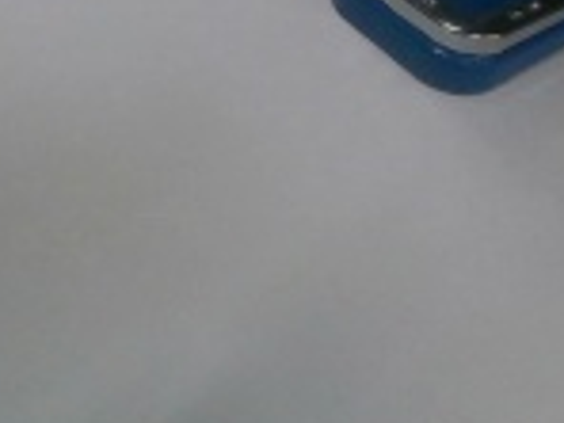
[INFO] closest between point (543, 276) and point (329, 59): point (543, 276)
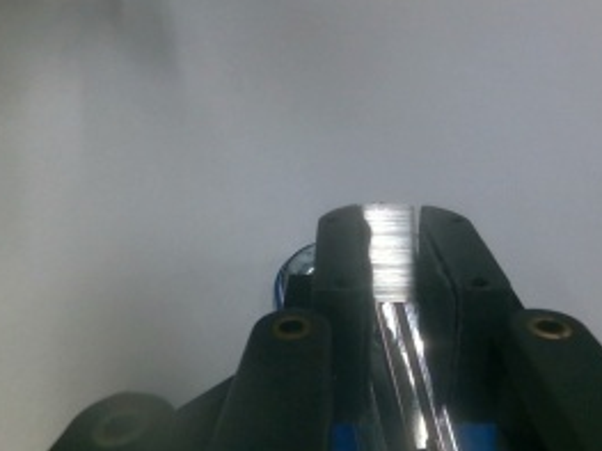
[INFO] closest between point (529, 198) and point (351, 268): point (351, 268)
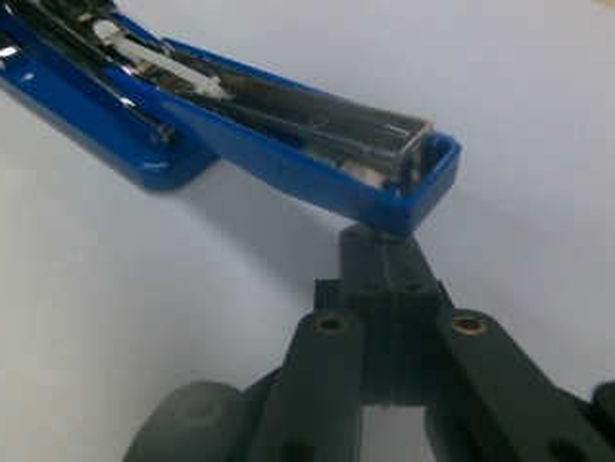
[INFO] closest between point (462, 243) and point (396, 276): point (396, 276)
